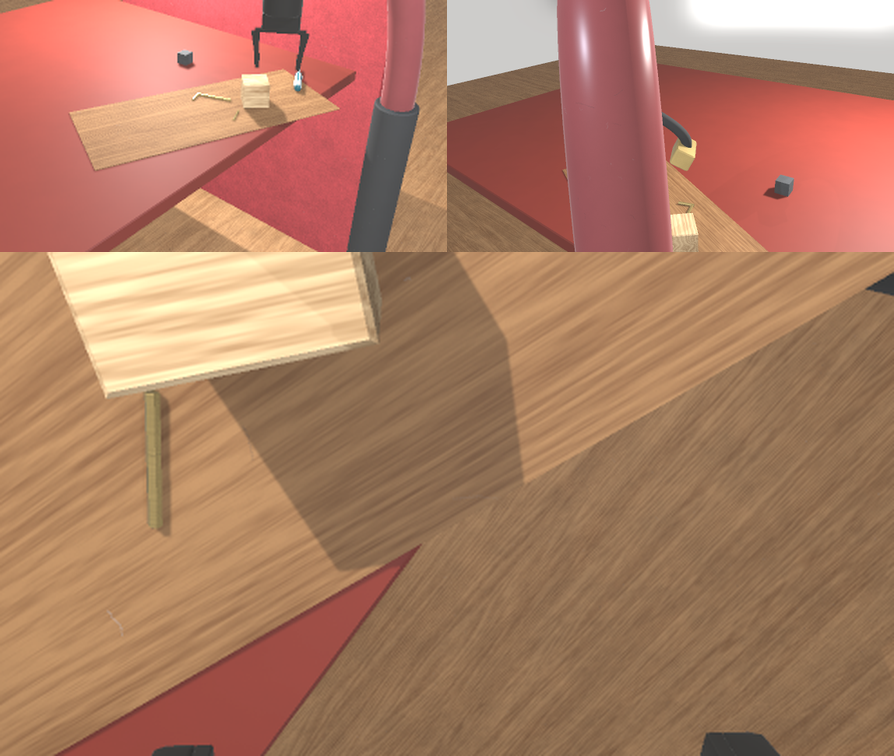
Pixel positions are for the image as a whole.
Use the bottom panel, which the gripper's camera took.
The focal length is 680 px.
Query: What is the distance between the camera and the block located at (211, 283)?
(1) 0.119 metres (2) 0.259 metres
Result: (1) 0.119 metres
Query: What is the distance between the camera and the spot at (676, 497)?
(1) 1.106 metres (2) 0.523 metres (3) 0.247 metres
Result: (1) 1.106 metres
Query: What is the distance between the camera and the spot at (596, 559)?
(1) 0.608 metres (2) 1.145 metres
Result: (2) 1.145 metres
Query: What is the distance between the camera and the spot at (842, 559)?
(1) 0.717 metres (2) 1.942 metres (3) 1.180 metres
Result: (3) 1.180 metres
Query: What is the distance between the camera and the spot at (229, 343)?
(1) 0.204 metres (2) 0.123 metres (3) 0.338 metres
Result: (2) 0.123 metres
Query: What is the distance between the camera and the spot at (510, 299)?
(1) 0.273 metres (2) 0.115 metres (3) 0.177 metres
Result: (3) 0.177 metres
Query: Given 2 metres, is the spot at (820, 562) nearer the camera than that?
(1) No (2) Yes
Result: (2) Yes
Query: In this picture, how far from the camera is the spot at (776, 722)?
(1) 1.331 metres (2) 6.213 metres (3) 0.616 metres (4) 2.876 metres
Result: (1) 1.331 metres
